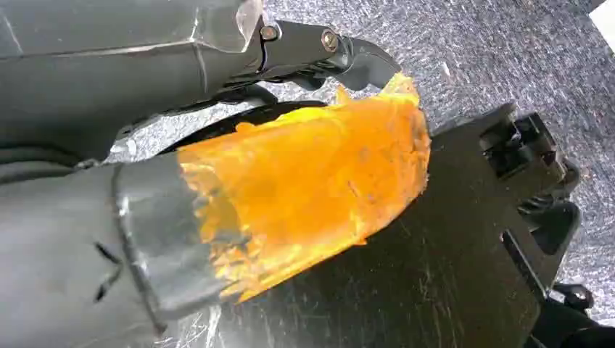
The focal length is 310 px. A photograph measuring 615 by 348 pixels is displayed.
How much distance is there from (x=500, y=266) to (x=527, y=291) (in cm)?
1.7

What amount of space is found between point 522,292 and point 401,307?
0.060 metres

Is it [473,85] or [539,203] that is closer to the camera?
[539,203]

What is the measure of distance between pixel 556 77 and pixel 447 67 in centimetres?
13.8

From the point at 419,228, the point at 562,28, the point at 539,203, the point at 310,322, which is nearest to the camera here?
the point at 310,322

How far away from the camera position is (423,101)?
0.486 metres

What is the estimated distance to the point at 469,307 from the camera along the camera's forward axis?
0.341 ft

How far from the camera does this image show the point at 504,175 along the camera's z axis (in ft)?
0.485

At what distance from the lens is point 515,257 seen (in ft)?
0.406

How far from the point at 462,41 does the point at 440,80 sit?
61 millimetres

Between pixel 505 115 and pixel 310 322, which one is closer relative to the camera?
pixel 310 322

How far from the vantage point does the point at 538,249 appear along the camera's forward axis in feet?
0.435

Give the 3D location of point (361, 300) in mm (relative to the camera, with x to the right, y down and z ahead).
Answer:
(14, 36, 89)

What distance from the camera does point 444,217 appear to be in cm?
11.3

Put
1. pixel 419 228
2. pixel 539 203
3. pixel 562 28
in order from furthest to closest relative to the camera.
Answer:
pixel 562 28, pixel 539 203, pixel 419 228

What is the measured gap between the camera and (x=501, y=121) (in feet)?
0.535

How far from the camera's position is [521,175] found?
14.1 centimetres

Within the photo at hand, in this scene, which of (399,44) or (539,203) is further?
(399,44)

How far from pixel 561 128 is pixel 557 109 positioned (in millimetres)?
27

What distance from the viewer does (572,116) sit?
409 mm

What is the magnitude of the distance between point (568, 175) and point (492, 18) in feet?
1.230

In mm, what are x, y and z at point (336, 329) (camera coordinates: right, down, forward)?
(6, 42, 84)

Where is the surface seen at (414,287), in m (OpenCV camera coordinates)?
(0.032, 0.035, 0.097)
